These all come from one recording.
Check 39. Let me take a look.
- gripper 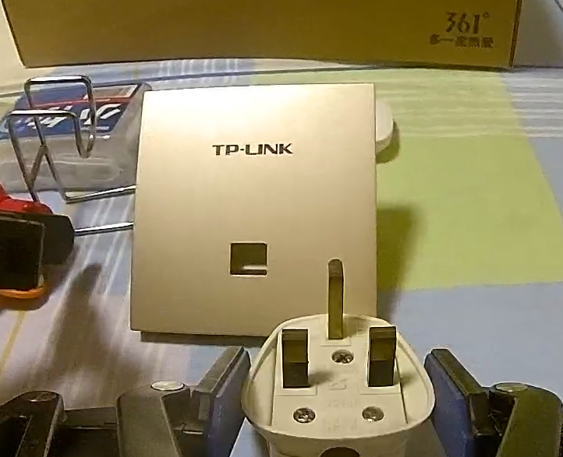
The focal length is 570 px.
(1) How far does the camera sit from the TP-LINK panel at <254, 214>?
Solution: 7.7 inches
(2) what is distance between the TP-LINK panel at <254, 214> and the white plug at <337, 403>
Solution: 3.4 inches
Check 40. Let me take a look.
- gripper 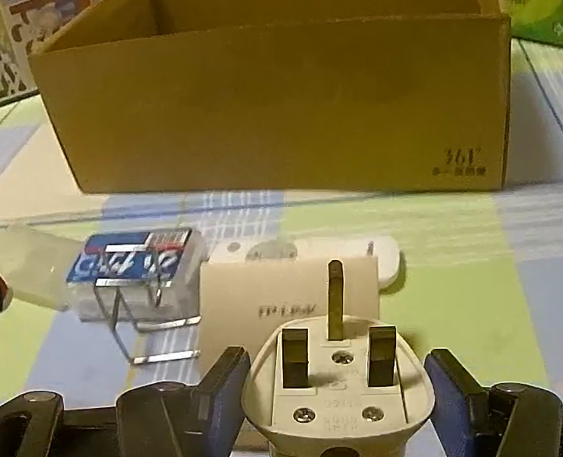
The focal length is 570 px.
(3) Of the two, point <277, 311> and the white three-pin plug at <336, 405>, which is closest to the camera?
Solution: the white three-pin plug at <336, 405>
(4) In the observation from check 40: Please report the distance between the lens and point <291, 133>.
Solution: 15.0 inches
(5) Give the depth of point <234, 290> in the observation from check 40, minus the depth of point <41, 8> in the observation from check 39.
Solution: -2.7 inches
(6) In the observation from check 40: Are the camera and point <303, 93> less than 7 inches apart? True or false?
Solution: false
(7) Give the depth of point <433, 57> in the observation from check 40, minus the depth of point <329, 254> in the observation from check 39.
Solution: 5.2 inches
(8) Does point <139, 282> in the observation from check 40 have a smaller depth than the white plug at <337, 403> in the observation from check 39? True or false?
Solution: false
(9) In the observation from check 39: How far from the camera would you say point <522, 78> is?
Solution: 12.2 inches
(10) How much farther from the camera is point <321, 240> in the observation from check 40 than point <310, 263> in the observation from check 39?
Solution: 6.3 inches
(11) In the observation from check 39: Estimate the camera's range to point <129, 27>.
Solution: 13.6 inches
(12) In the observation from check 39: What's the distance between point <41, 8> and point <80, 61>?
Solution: 1.8 inches
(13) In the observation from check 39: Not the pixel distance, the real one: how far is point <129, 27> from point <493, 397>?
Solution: 12.7 inches
